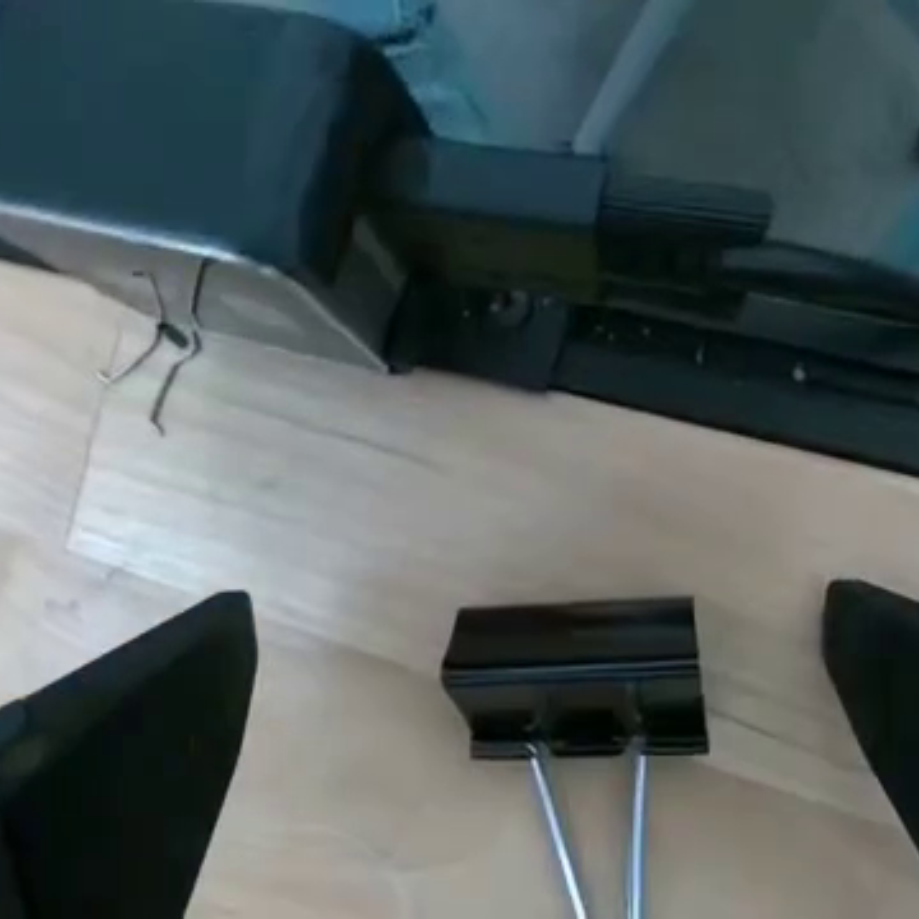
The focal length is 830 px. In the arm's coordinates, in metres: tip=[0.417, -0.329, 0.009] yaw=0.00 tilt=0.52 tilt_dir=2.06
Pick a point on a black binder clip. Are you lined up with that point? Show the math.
Black binder clip: pixel (570, 675)
Spot straight below the gripper: (532, 611)
Error right in the image ≈ 0.006 m
Error up in the image ≈ -0.008 m
Image right, in the arm's axes = (cos(yaw), sin(yaw)) = (cos(0.00), sin(0.00)) = (1.000, 0.000)
Image up, in the arm's axes = (-sin(yaw), cos(yaw)) = (0.000, 1.000)
Move = error right × image right + error up × image up = 0.006 × (1.000, 0.000) + (-0.008) × (0.000, 1.000) = (0.006, -0.008) m
Target = tip + move = (0.417, -0.329) + (0.006, -0.008) = (0.423, -0.337) m
Distance to move = √(0.006² + (-0.008)²) = 0.010 m
Lined up (within 0.02 m)? 0.010 < 0.02, so yes
